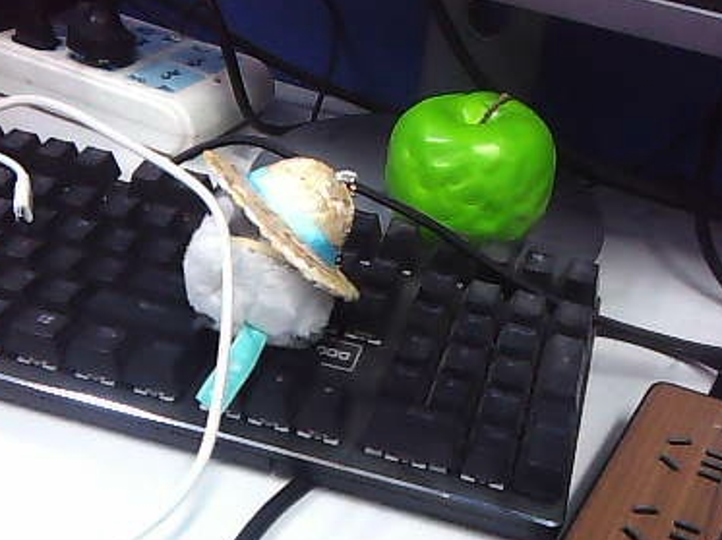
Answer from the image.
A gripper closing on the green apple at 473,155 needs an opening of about 7.8 cm.
